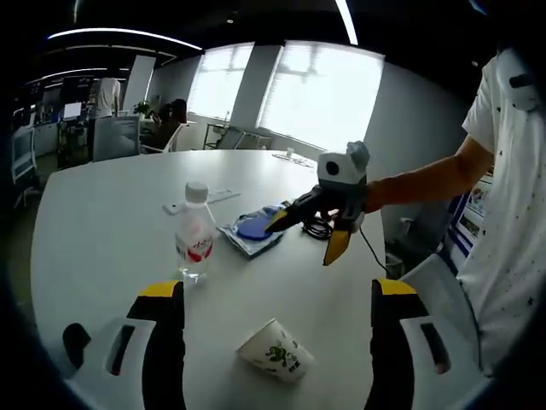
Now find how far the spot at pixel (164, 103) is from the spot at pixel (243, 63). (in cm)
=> around 307.0 centimeters
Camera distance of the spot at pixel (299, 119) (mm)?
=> around 2552 millimeters
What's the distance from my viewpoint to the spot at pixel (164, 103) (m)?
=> around 4.029 meters
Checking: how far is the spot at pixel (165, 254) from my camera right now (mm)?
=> around 296 millimeters
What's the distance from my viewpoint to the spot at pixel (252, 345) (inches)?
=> around 6.2 inches
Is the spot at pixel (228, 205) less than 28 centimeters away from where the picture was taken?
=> no
